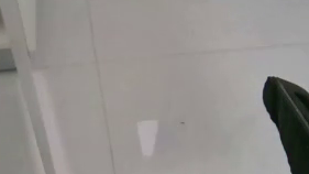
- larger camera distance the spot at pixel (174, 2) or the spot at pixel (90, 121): The spot at pixel (174, 2)
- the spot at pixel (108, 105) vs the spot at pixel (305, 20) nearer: The spot at pixel (108, 105)
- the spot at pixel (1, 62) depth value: 36.3 inches
